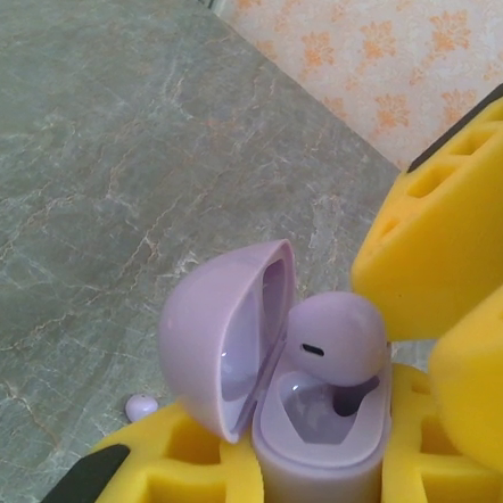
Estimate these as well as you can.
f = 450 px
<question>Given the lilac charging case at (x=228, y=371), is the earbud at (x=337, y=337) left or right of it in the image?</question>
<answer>right</answer>
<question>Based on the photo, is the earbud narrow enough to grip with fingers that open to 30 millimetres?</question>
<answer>yes</answer>
